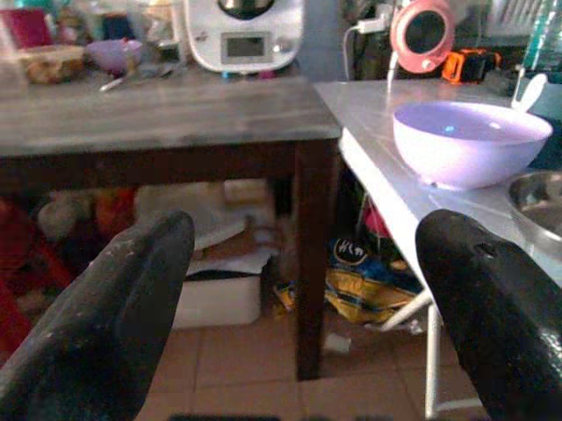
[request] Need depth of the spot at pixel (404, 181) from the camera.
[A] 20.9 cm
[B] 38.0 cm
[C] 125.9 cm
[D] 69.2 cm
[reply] [B] 38.0 cm
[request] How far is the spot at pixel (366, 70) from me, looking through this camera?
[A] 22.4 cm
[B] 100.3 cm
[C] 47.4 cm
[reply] [B] 100.3 cm
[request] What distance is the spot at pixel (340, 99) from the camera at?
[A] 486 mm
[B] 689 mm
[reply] [B] 689 mm
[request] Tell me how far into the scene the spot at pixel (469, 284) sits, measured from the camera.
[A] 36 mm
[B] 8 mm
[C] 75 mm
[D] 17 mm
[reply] [C] 75 mm
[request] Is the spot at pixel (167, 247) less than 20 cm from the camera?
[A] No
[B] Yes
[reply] [B] Yes
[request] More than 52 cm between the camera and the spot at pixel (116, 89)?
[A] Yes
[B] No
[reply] [A] Yes
